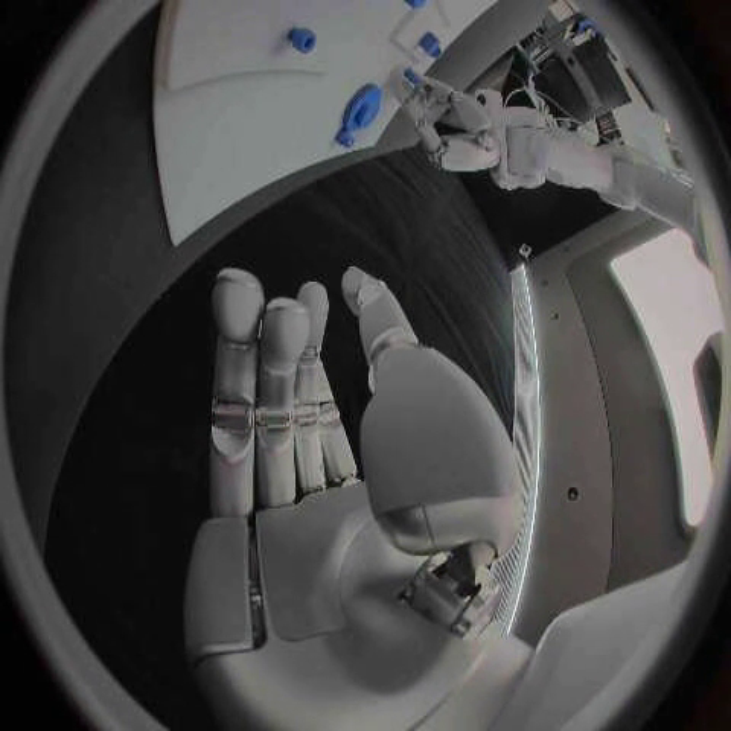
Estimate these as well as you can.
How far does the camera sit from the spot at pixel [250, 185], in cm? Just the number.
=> 16
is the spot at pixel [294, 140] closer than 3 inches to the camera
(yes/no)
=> no
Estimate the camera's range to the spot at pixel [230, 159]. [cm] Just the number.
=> 11
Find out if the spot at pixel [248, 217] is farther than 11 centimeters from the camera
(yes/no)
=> yes
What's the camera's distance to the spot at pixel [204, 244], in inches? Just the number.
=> 7
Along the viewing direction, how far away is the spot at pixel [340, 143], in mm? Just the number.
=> 217
